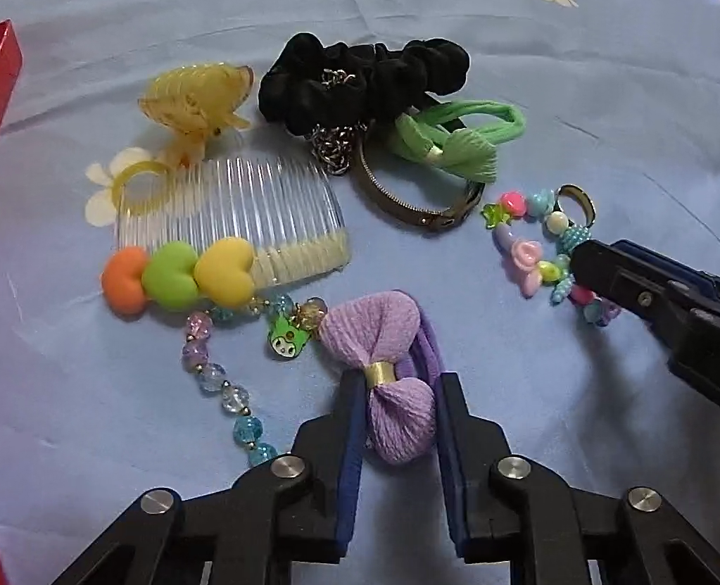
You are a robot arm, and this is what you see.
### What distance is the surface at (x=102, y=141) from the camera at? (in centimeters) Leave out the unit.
14.7

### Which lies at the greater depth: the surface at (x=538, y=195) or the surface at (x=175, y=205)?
surface at (x=538, y=195)

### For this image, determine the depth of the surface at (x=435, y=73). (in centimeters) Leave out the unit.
14.9

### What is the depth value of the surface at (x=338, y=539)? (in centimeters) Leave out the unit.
7.0

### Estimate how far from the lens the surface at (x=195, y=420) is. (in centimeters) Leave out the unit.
11.8

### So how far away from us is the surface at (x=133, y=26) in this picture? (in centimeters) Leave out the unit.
17.2

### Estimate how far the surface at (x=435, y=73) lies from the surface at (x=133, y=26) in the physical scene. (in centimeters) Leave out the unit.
16.0

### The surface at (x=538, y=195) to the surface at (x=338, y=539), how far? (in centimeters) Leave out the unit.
15.5

